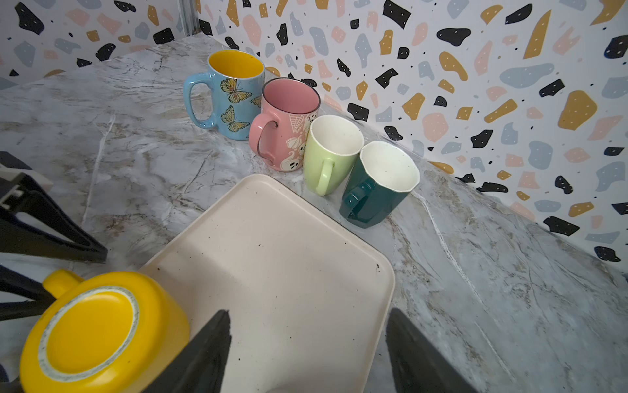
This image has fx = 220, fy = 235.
<question>Swiping on a touchscreen showing this image from the yellow mug near column 112, row 332 straight over to the red mug near column 291, row 101, would the swipe go left or right?</question>
<answer>right</answer>
<question>If the arm picks up the red mug near column 291, row 101 and sets it down on the yellow mug near column 112, row 332, is its sideways motion in the image rightward?</question>
<answer>no</answer>
